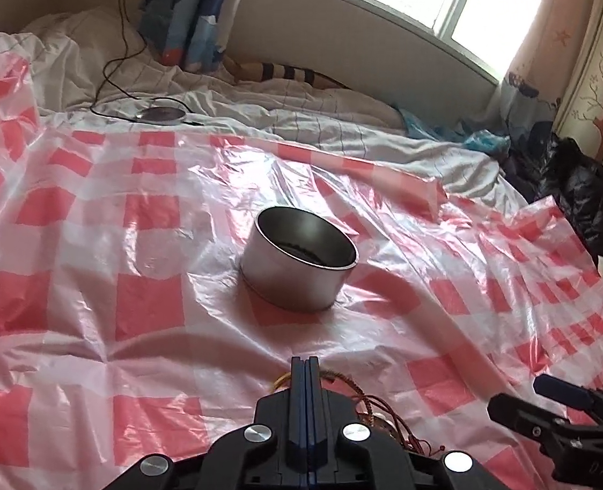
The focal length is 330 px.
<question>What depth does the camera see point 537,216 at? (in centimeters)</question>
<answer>about 72.7 centimeters</answer>
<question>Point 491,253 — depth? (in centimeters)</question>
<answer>about 50.2 centimeters</answer>
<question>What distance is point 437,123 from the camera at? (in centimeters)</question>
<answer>about 128.3 centimeters</answer>
